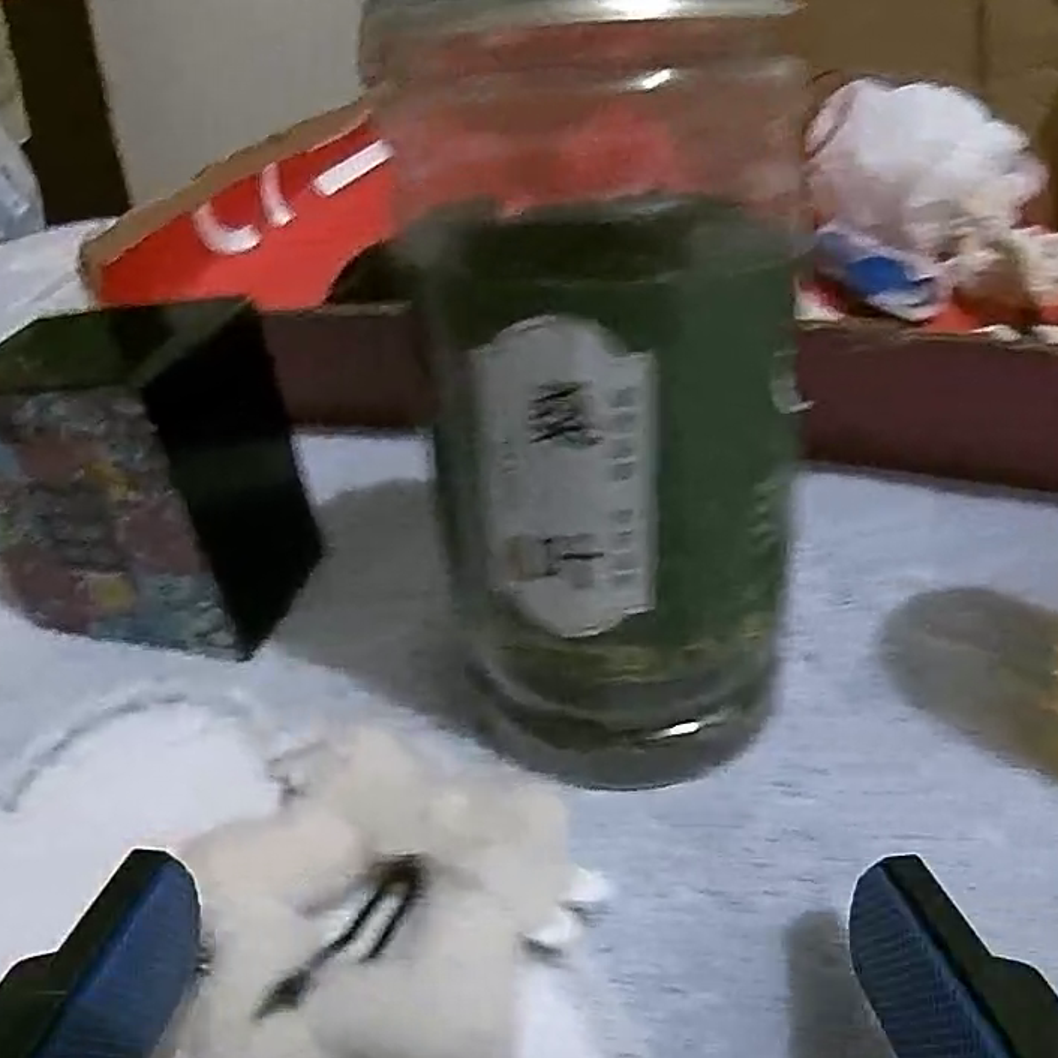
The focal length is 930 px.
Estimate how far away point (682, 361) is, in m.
0.11
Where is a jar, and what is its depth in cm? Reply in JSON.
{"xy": [588, 87], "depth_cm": 8.9}
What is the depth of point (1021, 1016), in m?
0.07
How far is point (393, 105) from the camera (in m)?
0.10
